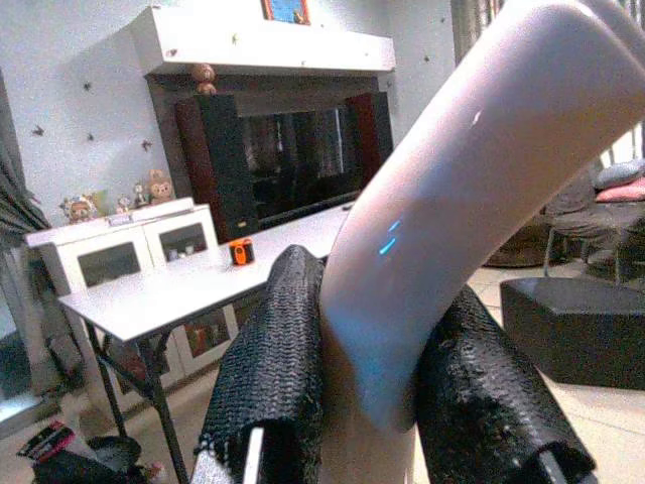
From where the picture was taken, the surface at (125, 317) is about one hundred two centimetres away.
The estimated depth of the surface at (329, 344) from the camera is seven centimetres.
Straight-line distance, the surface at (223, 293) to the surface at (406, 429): one hundred two centimetres.
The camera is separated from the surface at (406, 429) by eight centimetres.
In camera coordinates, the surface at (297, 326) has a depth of six centimetres.
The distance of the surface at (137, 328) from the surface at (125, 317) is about eleven centimetres.
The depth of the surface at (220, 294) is one hundred five centimetres.
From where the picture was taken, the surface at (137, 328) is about ninety-three centimetres away.
